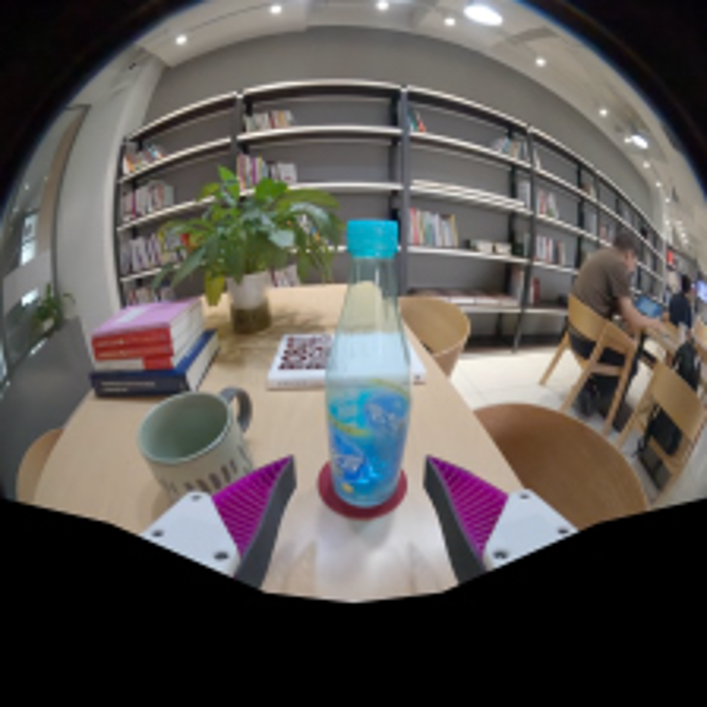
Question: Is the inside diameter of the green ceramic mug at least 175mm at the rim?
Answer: No

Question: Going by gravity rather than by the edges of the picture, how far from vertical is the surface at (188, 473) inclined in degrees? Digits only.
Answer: 3

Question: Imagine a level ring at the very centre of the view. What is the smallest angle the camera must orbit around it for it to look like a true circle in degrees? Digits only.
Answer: 63

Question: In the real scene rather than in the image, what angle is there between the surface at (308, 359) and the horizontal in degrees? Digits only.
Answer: 1

